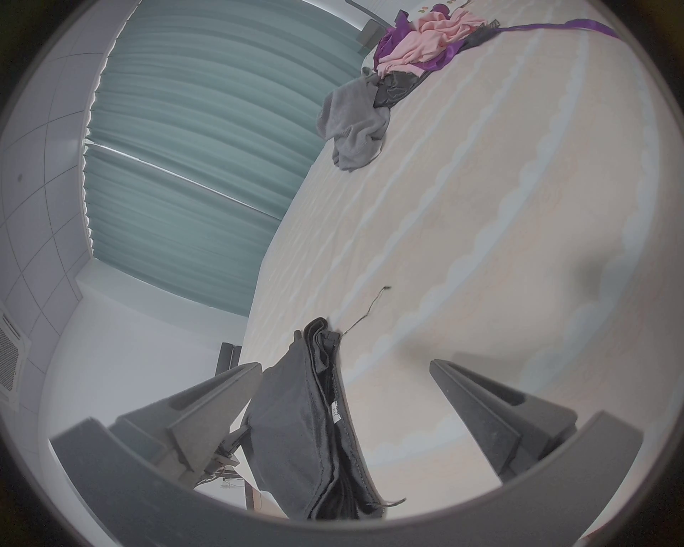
[request] What depth does the camera see the point at (290,321) at, in cm?
[reply] Roughly 35.9 centimetres.
[request] What depth does the camera see the point at (245,207) at, in cm?
[reply] Roughly 149.7 centimetres.
[request] What depth does the camera see the point at (379,290) at, in cm?
[reply] Roughly 17.6 centimetres.
[request] What depth does the camera see the point at (179,262) at, in cm?
[reply] Roughly 168.6 centimetres.
